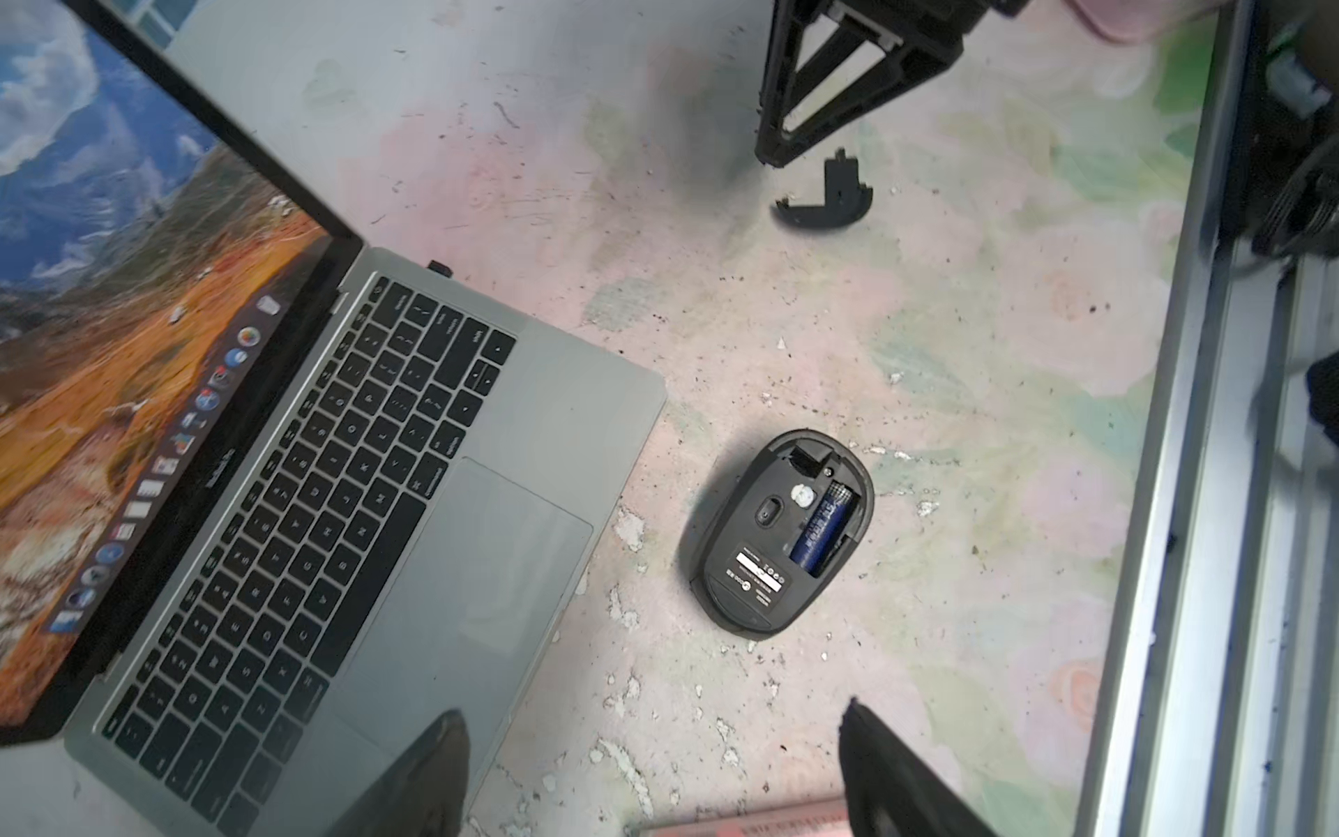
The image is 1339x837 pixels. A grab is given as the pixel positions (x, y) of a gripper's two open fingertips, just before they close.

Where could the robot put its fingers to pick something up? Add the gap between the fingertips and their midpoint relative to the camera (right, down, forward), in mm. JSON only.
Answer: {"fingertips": [[711, 484], [846, 591]], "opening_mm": 80, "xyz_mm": [60, 41, 232]}

